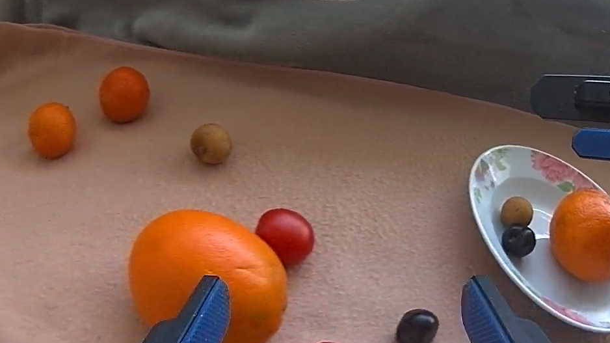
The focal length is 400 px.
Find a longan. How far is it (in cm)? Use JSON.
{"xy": [211, 142], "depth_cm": 24.5}
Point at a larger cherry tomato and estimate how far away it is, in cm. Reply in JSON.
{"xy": [284, 235], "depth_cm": 20.8}
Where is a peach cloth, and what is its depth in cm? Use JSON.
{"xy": [29, 317], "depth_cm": 14.4}
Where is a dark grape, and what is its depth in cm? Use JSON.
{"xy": [416, 330], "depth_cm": 19.0}
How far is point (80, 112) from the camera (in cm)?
25.9
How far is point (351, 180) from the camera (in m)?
0.283
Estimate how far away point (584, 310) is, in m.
0.226
